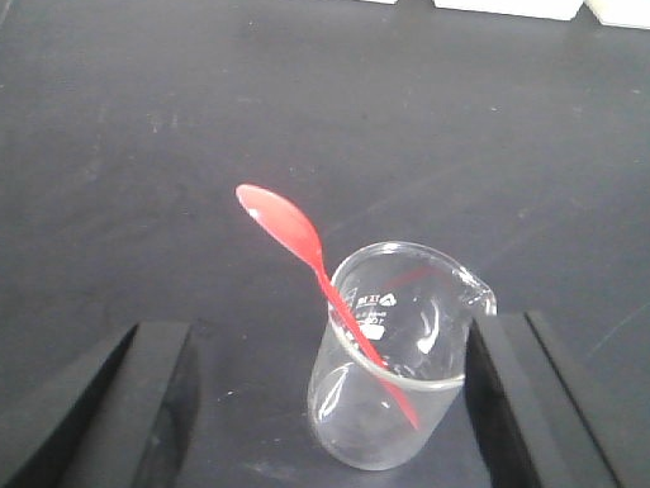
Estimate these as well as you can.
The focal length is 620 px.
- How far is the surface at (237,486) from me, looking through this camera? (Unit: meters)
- About 0.233 meters
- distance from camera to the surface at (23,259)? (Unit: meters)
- About 0.280 meters
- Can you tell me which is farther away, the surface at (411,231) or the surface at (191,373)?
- The surface at (411,231)
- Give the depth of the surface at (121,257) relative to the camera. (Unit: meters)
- About 0.288 meters
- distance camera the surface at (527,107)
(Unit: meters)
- About 0.426 meters
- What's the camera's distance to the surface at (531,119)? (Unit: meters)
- About 0.415 meters
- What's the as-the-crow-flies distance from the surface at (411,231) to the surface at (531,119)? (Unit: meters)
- About 0.149 meters
